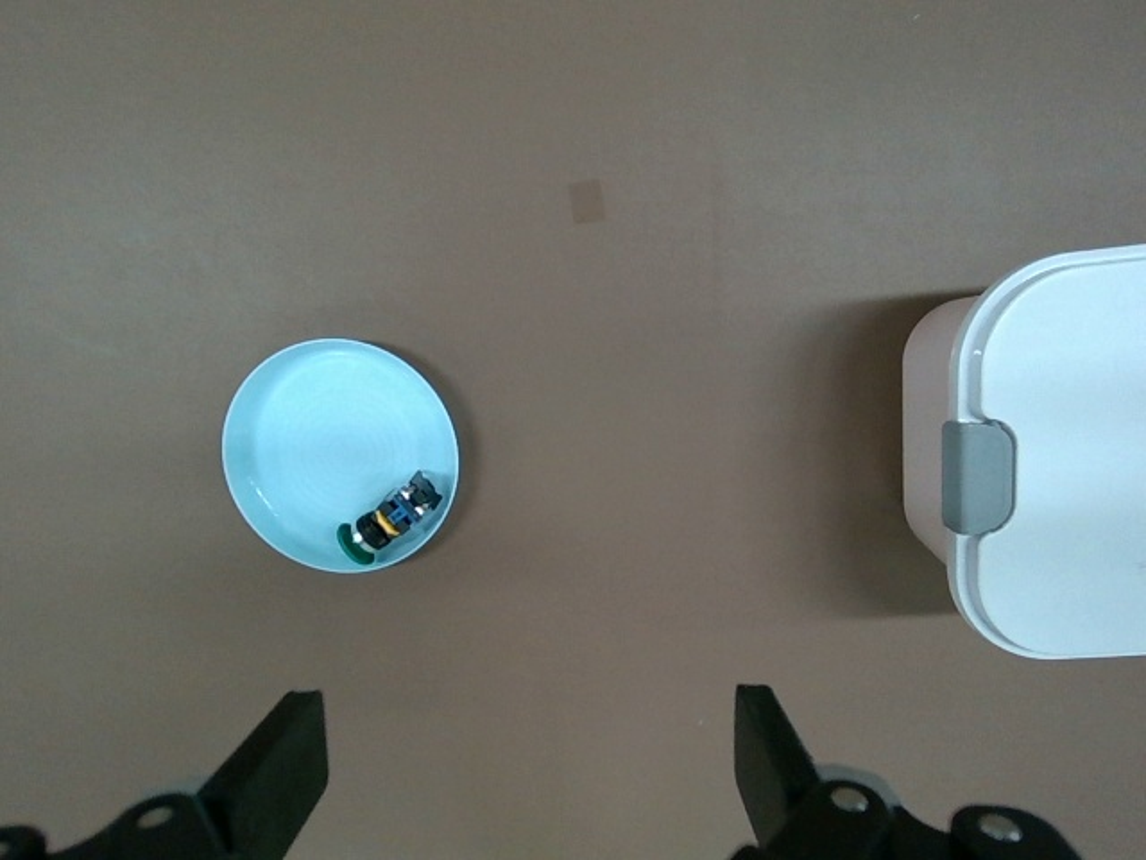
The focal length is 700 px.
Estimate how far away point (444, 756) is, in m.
0.598
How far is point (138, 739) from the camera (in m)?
0.604
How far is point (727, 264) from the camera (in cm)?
51.8
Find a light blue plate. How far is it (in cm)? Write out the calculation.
Position in the image: (332, 425)
Endpoints: (222, 455), (457, 455)
Apparent size = 457 - 222 = 235 px
Real size: about 18.3 cm
Distance = focal length * real size / apparent size = 700 * 18.3 / 235 = 54.5 cm
